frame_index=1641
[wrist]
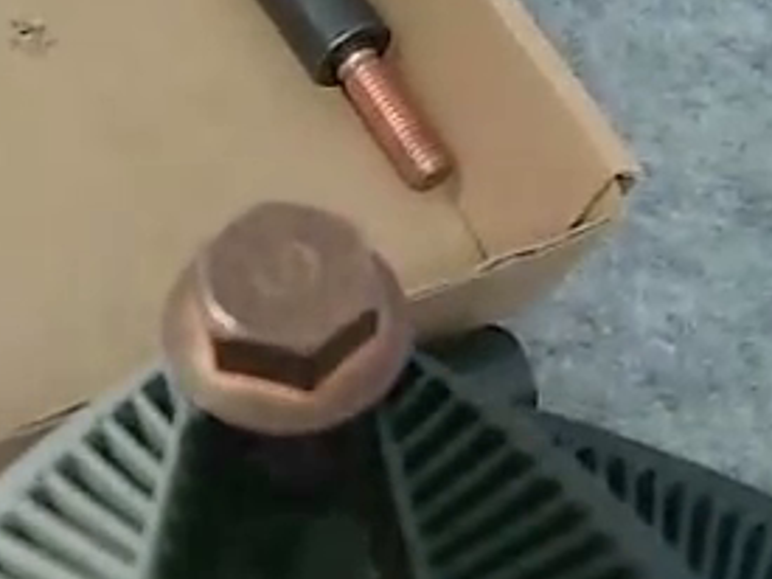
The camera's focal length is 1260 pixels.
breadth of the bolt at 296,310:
2 cm
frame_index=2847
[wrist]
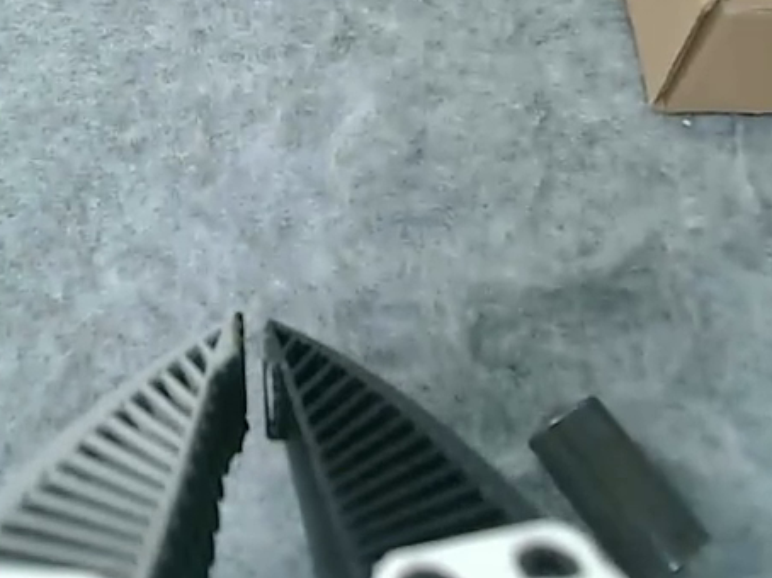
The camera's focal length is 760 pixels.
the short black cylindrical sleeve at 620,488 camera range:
15 cm
